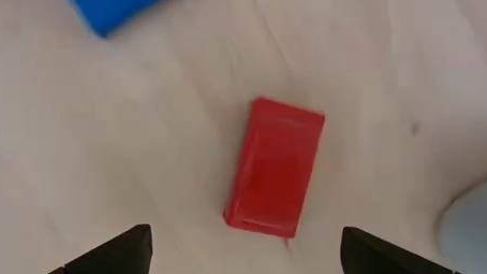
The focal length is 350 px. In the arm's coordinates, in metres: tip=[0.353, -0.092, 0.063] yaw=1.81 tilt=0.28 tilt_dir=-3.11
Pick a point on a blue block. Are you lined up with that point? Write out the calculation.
Blue block: at (109, 2)
Where the gripper would land: (224, 208)
Error right in the image ≈ -0.053 m
Error up in the image ≈ 0.094 m
Image right, in the arm's axes = (cos(yaw), sin(yaw)) = (cos(1.81), sin(1.81)) = (-0.237, 0.972)
Image up, in the arm's axes = (-sin(yaw), cos(yaw)) = (-0.972, -0.237)
Move = error right · image right + error up · image up = -0.053 · (-0.237, 0.972) + 0.094 · (-0.972, -0.237) = (-0.079, -0.074) m
Target = tip + move = (0.353, -0.092) + (-0.079, -0.074) = (0.274, -0.166) m
Length of the move = √((-0.079)² + (-0.074)²) = 0.108 m
Lined up (within 0.02 m)? 0.108 ≥ 0.02, so no
